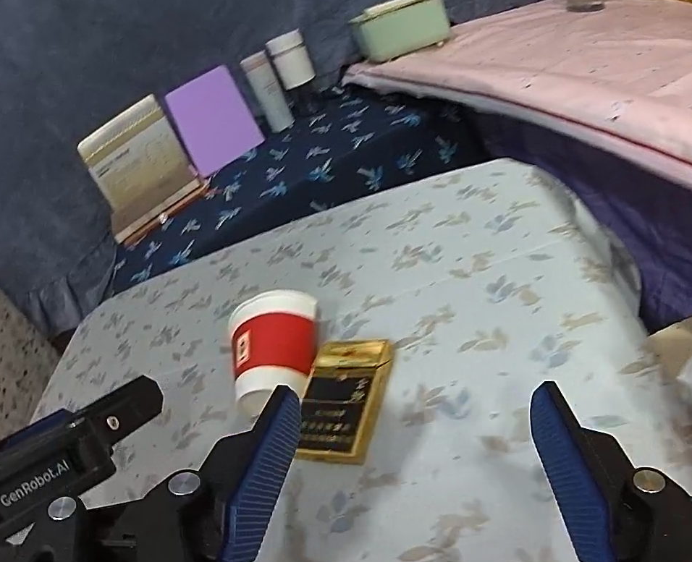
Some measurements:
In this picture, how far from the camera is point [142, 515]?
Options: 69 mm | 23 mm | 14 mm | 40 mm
69 mm
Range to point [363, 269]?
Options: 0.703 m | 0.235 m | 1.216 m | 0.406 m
0.406 m
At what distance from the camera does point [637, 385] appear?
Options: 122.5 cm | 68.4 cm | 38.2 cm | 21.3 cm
21.3 cm
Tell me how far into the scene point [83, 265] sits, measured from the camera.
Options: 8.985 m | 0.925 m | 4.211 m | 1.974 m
0.925 m
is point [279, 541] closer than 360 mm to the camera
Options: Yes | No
Yes
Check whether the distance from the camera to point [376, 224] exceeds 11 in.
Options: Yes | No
Yes
